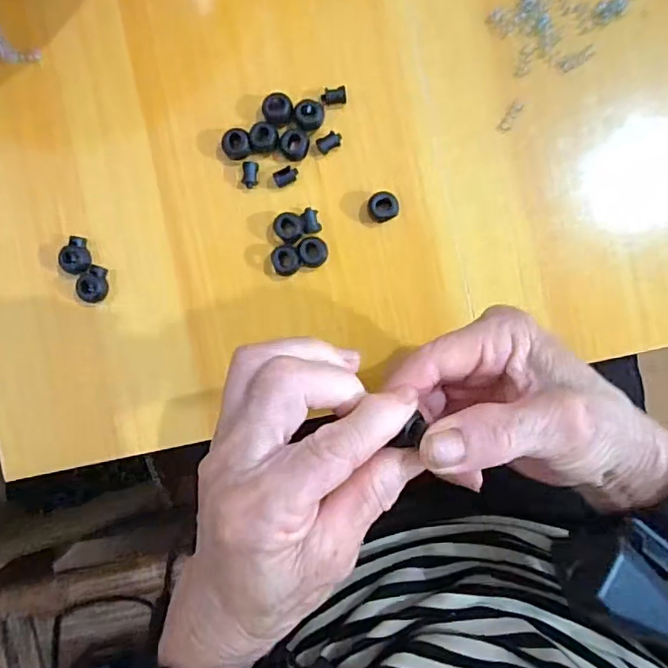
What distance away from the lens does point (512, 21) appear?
0.33 metres

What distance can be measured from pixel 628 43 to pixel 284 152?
8.15 inches

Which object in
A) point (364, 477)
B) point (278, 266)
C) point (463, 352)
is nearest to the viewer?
point (364, 477)

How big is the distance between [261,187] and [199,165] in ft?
0.14

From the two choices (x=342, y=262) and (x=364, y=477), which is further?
(x=342, y=262)

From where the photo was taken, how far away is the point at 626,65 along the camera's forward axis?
1.061 feet

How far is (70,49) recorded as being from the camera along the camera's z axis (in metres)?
0.34

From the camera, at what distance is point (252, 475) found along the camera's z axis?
0.650 feet

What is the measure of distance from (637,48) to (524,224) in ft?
0.39

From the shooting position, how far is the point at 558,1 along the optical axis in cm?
32.3

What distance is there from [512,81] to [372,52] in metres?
0.08

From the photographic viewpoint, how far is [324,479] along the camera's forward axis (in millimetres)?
198

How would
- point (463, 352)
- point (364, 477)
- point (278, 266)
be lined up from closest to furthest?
1. point (364, 477)
2. point (463, 352)
3. point (278, 266)

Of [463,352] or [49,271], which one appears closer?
[463,352]

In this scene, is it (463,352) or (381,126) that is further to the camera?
(381,126)

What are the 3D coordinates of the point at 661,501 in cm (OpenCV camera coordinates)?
(14.7, 7.5, 25.2)

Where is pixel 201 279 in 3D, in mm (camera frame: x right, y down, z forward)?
(-79, -33, 335)

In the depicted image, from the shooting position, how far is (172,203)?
33.7 cm

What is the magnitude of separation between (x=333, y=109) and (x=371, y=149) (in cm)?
3.2

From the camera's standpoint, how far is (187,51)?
0.34m

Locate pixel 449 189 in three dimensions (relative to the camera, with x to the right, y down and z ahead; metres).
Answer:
(0.068, -0.085, 0.328)

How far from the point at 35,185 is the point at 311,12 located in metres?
0.20

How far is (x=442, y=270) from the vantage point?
1.075ft
